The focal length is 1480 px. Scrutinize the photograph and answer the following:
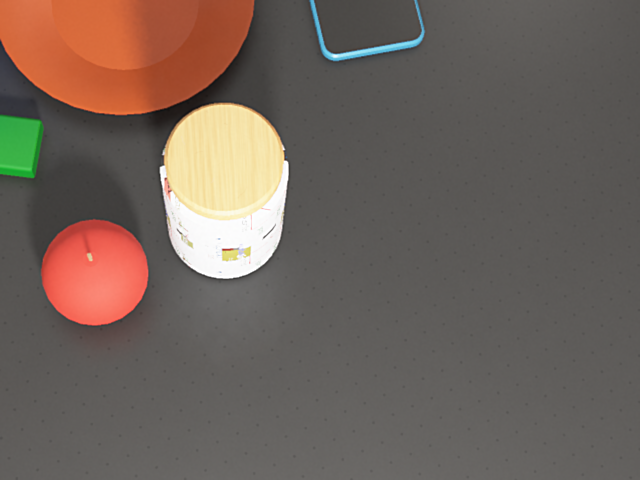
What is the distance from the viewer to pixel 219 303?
998mm

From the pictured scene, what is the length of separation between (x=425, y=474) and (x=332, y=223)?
0.598 feet

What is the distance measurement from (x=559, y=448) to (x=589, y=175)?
0.638 feet

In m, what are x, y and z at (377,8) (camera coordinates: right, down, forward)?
(0.041, -0.165, 1.057)

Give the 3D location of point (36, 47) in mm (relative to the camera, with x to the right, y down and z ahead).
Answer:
(-197, -134, 1029)

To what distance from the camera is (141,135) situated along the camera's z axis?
1029 millimetres

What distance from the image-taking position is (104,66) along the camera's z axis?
1.037 meters

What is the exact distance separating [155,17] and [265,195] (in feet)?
0.769

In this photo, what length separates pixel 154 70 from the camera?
103.6 centimetres

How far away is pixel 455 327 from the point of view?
100.3 cm

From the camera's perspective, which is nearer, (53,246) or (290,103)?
(53,246)

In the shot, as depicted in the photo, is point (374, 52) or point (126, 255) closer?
point (126, 255)

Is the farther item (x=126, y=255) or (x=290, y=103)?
(x=290, y=103)

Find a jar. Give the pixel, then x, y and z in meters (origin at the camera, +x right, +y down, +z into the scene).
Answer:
[224,189], at (-0.056, -0.030, 0.875)

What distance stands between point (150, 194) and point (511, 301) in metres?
0.258

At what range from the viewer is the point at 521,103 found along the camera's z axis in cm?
105.2

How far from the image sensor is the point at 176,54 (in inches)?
41.01

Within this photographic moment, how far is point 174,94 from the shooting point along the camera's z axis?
3.346ft
